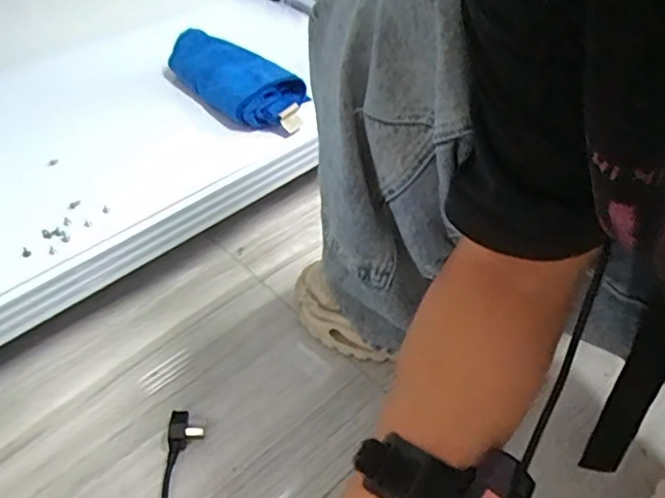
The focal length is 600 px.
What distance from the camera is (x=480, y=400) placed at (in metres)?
0.353

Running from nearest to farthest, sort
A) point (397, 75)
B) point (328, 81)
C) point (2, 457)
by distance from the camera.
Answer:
1. point (397, 75)
2. point (328, 81)
3. point (2, 457)

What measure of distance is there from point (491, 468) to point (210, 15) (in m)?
0.921

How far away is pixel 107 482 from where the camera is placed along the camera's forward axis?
1.892 feet

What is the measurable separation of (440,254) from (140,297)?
422mm

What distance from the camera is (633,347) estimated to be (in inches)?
17.58

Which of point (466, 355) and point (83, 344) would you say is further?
point (83, 344)

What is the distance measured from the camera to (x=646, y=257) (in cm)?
27.3

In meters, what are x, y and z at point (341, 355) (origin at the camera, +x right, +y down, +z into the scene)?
(0.011, 0.122, 0.686)

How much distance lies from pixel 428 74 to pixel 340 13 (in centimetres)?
6.8

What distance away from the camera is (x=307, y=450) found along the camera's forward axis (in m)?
0.609

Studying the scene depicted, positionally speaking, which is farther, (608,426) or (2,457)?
(2,457)

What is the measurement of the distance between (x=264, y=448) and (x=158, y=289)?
248 mm

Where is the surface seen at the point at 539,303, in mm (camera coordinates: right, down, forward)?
(125, 33, 359)

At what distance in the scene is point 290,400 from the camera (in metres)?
0.648

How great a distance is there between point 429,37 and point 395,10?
2.4cm

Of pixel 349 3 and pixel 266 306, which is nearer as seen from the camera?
pixel 349 3

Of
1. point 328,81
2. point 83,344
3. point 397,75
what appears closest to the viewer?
point 397,75

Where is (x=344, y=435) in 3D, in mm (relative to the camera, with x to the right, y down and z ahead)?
(13, 194, 620)

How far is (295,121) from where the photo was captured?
2.439 ft

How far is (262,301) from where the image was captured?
2.413 ft

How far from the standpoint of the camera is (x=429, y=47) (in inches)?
13.04

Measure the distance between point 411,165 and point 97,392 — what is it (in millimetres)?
448
